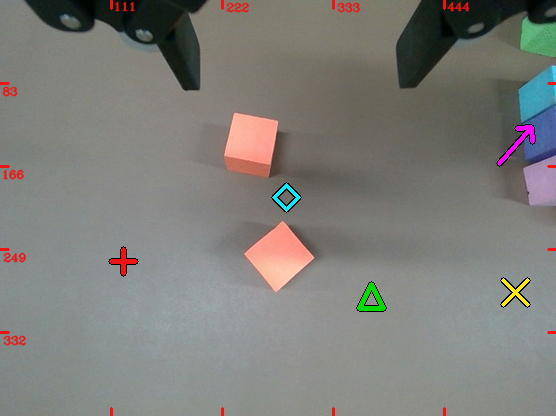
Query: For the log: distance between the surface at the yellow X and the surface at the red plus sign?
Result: Somewhere around 0.538 m.
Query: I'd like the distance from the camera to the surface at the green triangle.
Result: Its depth is about 0.453 m.
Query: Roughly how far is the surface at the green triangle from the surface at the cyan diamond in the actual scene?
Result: That's roughly 0.178 m.
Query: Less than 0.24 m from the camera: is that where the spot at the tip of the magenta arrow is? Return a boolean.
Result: False
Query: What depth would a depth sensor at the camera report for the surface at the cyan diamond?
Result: 0.476 m from the camera.
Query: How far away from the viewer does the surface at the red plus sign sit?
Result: Roughly 0.444 m.
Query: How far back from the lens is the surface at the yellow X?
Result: About 0.465 m from the camera.
